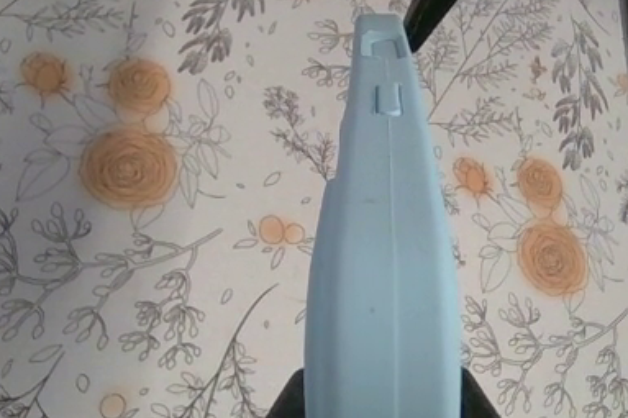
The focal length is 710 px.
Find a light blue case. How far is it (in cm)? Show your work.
Pixel: (382, 359)
Edge pixels: (310, 281), (456, 281)
Size in the image = 456 - 310 = 146 px
Real size: about 1.4 cm
Distance from the camera = focal length * real size / size in the image = 710 * 1.4 / 146 = 6.8 cm
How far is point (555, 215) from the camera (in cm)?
36.4
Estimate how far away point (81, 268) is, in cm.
27.4
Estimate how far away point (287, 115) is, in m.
0.336
